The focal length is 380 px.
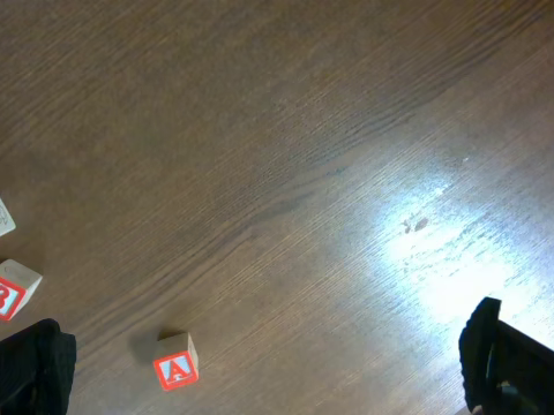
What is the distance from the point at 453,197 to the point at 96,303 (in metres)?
0.333

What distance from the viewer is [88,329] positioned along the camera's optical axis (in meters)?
0.310

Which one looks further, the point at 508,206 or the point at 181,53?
the point at 508,206

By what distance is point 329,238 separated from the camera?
0.340 metres

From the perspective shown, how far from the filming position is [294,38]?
301 mm

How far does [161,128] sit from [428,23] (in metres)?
0.239

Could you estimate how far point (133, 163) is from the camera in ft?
0.959

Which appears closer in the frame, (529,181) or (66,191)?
(66,191)

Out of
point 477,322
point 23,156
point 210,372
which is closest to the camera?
point 477,322

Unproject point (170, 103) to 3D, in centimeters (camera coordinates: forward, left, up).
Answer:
(29.0, 8.5, 8.3)

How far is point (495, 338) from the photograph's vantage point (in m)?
0.085

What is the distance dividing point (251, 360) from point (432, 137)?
26.1 centimetres

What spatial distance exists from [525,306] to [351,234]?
0.685 ft

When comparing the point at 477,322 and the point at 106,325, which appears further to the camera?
the point at 106,325

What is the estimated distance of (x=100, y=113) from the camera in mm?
280

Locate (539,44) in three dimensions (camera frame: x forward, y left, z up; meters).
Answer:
(0.346, -0.231, 0.144)

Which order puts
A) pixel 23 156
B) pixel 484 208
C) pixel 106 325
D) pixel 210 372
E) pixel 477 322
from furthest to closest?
1. pixel 484 208
2. pixel 210 372
3. pixel 106 325
4. pixel 23 156
5. pixel 477 322

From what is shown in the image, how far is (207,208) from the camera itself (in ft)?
1.023

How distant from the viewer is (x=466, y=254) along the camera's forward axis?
37.3 cm

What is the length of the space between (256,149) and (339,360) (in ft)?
0.716

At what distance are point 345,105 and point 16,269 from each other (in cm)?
29.8

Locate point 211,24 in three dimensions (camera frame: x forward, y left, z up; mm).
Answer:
(286, 51, 142)

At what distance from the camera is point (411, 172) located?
0.344 m
